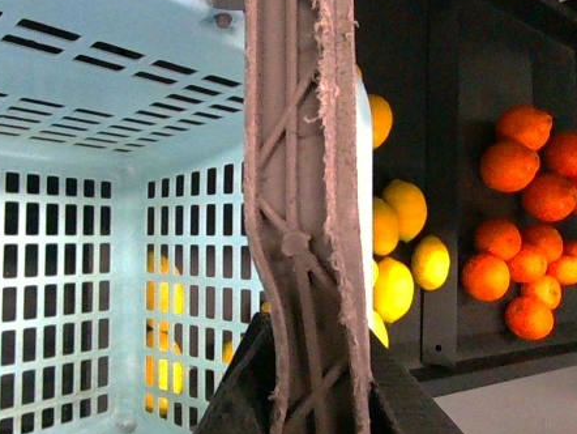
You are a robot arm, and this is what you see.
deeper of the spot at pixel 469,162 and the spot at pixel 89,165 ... The spot at pixel 469,162
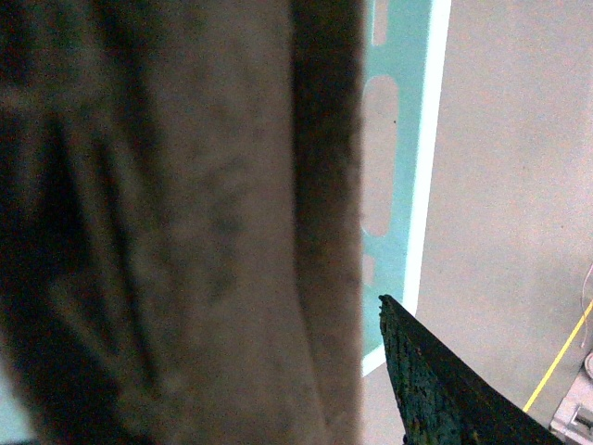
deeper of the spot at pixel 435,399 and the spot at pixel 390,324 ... The spot at pixel 390,324
